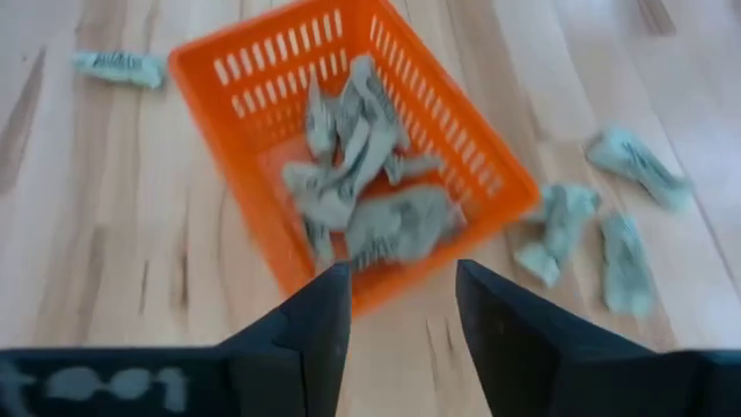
Operator: Along the approach direction, how far must the gripper still advance to reach the bin at (x=492, y=195)?
Robot: roughly 7.6 cm
Operator: To get my fingers lined up with the bin at (x=492, y=195), which way and how far do I move sideways?
Robot: 4.7 cm right
